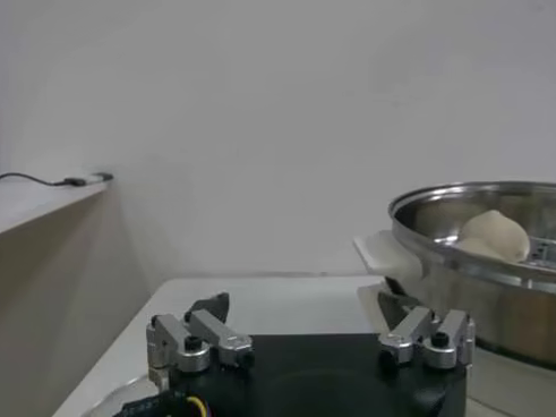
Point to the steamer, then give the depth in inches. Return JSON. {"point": [520, 306], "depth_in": 9.7}
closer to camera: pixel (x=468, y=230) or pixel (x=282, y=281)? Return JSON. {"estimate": "pixel (x=468, y=230)"}
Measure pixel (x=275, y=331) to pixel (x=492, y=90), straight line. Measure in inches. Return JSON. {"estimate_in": 21.2}
